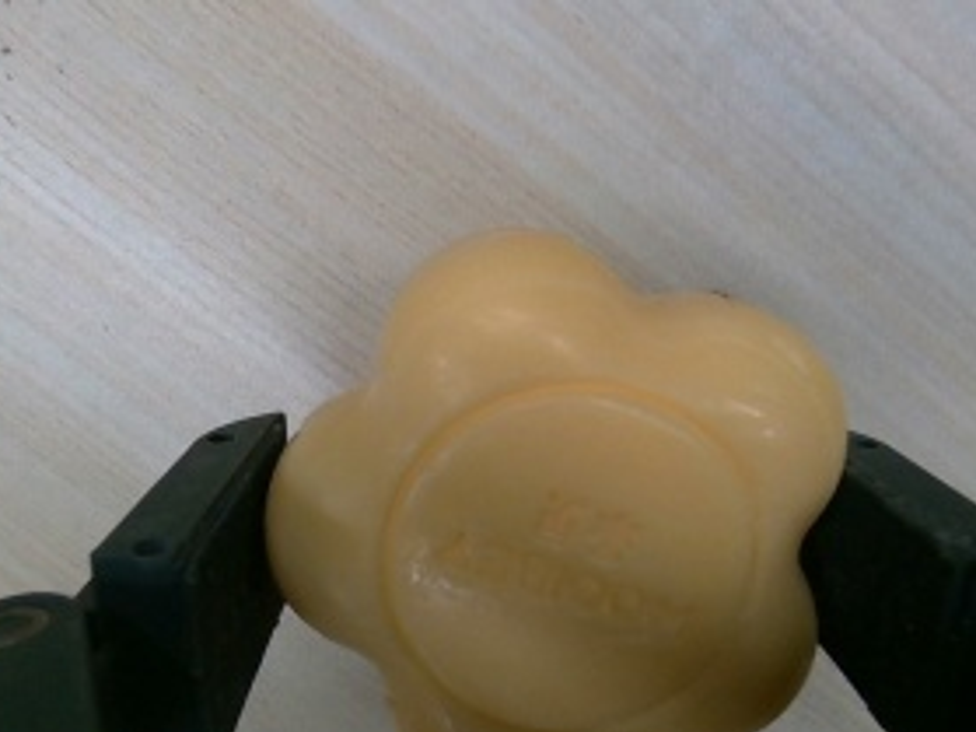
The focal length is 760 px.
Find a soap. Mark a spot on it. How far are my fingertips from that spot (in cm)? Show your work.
Where the fingertips would meet: pixel (524, 464), depth ≈ 11.2 cm
Soap: pixel (550, 499), depth ≈ 7.1 cm
Ahead = object depth − fingertip depth = 7.1 − 11.2 = -4.1 cm
Right of the fingertips ≈ -0.1 cm
Down from the fingertips ≈ 0.1 cm
Straight-line distance = √(ahead² + right² + down²) = √((-4.1)² + (-0.1)² + 0.1²) = 4.1 cm
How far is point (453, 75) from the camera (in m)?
0.12
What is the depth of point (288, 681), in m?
0.15
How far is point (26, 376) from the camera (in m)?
0.14
